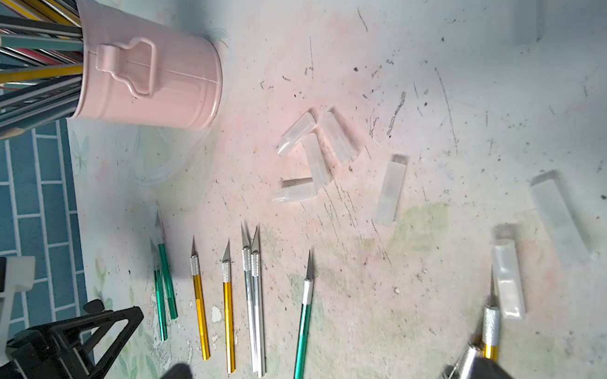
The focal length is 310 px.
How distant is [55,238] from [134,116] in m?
0.566

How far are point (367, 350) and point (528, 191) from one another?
0.501 feet

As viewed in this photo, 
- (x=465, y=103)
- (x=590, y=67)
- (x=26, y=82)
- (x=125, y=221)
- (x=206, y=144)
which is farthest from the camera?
(x=125, y=221)

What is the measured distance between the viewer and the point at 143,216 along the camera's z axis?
0.476 meters

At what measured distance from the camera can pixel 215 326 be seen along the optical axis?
0.369 meters

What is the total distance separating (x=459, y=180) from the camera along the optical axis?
184 millimetres

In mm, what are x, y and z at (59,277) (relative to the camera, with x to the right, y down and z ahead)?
(-512, 175, 693)

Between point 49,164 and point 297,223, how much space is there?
2.262 feet

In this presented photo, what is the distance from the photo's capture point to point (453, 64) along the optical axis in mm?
183

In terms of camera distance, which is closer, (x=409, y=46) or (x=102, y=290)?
(x=409, y=46)

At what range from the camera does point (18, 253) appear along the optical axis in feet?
2.137

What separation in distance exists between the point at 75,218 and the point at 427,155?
2.597 ft

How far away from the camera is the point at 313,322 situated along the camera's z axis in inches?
10.55

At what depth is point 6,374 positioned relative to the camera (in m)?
0.271

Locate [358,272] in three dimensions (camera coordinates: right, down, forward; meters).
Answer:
(0.043, 0.059, 0.236)

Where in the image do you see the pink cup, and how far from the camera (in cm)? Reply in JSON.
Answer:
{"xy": [164, 81], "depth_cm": 28.8}

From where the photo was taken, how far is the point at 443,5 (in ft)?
0.608

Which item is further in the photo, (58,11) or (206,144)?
(206,144)
